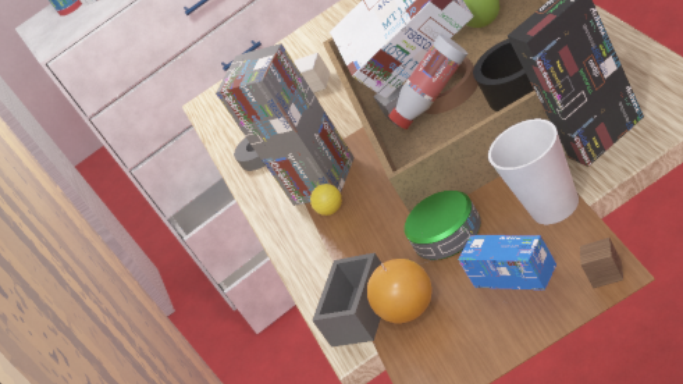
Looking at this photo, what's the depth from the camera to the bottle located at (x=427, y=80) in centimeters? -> 155 centimeters.
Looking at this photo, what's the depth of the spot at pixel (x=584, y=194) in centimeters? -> 135 centimeters.
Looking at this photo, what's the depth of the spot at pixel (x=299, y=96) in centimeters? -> 154 centimeters.
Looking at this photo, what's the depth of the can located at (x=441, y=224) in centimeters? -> 137 centimeters.
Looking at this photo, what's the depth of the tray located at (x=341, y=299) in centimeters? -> 139 centimeters.
